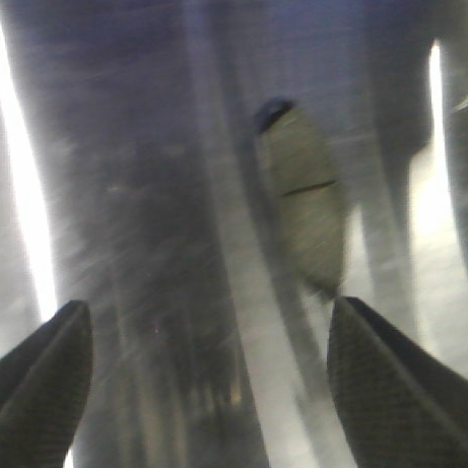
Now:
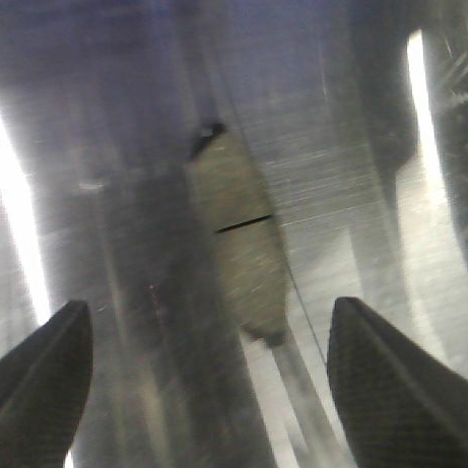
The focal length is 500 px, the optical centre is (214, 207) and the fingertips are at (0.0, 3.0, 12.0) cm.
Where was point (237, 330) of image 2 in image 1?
[300, 282]
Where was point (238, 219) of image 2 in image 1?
[305, 183]
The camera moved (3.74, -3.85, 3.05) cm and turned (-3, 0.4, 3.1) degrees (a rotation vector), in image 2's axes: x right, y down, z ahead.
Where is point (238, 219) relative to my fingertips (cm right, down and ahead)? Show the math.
In image 1: (305, 183)
Lens distortion: small
With the camera's turn undone = (305, 183) rotated by (3, -0.4, -3.1) degrees = (300, 152)
Parallax in y = 152 - 219 = -67 px
Pixels from centre = 152 - 207 = -55 px
Depth = (focal length × move down - pixels from centre × move ahead) / parallax = (500 × (-3.85) - (-55) × 3.05) / (-67) = (-1925 - (-167.75)) / (-67) = -1757.25 / (-67) = 26.2 cm
Right of the camera = (x - centre x) × depth / focal length = (238 - 214) × 26.2 / 500 = 1.3 cm
Down from the camera = (y - centre y) × depth / focal length = (219 - 207) × 26.2 / 500 = 0.6 cm
Offset = (right, down, depth) - fingertips = (1.3, 0.6, 26.2) - (0.0, 3.0, 12.0) = (1.3, -2.4, 14.2) cm
Between the fingers? no
